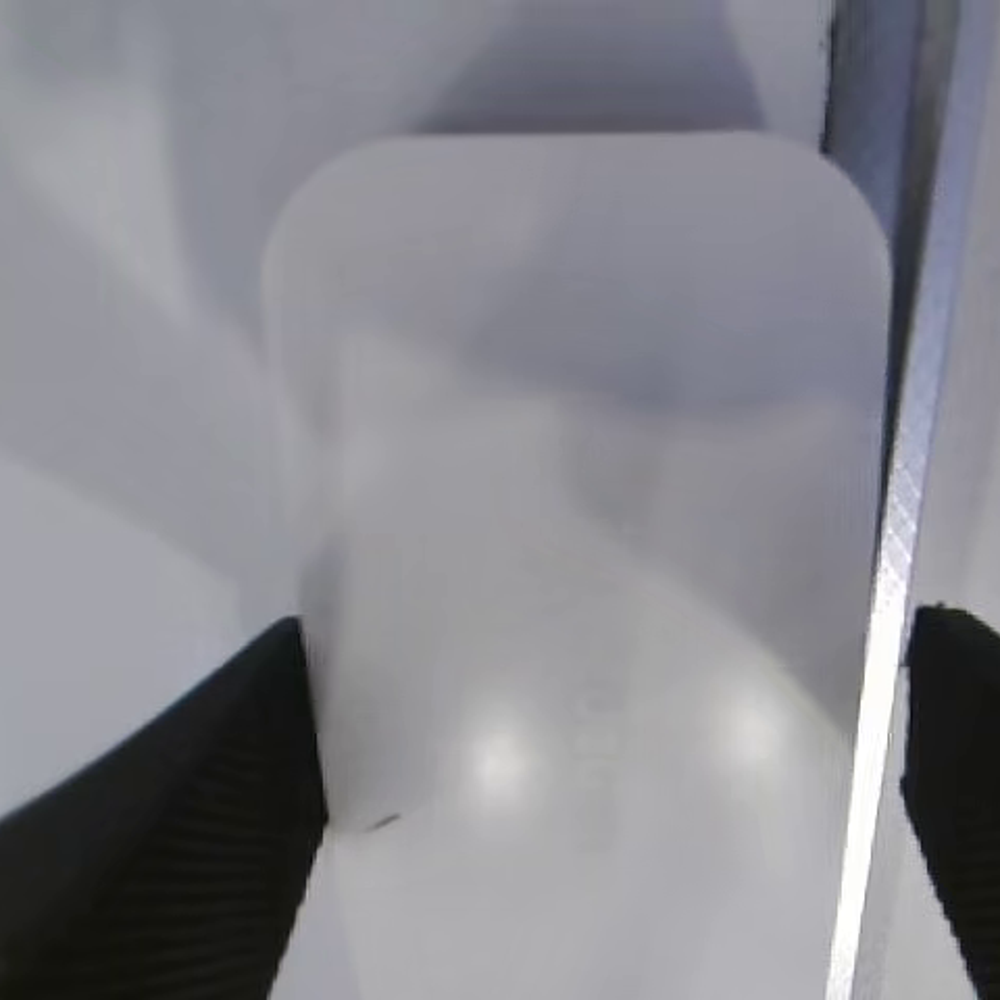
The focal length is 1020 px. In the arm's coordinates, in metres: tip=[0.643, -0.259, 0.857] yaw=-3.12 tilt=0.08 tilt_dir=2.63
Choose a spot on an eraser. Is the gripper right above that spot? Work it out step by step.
Eraser: at (584, 542)
Spot straight below the gripper: (617, 676)
Error right in the image: about -0.005 m
Error up in the image: about 0.021 m
Image right, in the arm's axes = (cos(yaw), sin(yaw)) = (cos(-3.12), sin(-3.12)) = (-1.000, -0.022)
Image up, in the arm's axes = (-sin(yaw), cos(yaw)) = (0.022, -1.000)
Move = error right * image right + error up * image up = -0.005 * (-1.000, -0.022) + 0.021 * (0.022, -1.000) = (0.005, -0.021) m
Goal = tip + move = (0.643, -0.259) + (0.005, -0.021) = (0.648, -0.280) m
Distance to move = sqrt(0.005^2 + (-0.021)^2) = 0.022 m
Lined up (within 0.02 m)? 0.022 >= 0.02, so no
